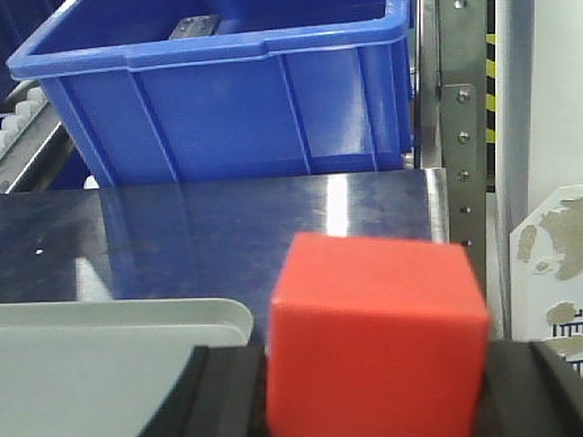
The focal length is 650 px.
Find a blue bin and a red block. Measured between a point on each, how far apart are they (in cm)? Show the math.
Blue bin: at (296, 89), depth: about 56.7 cm
Red block: at (381, 319), depth: about 9.2 cm
Gap across the image: about 13.9 cm
Depth gap = 56.7 - 9.2 = 47.5 cm
Total distance = sqrt(gap across the image^2 + depth gap^2) = sqrt(13.9^2 + 47.5^2) = 49.5 cm
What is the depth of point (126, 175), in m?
0.640
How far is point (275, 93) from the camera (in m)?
0.570
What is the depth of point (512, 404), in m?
0.093
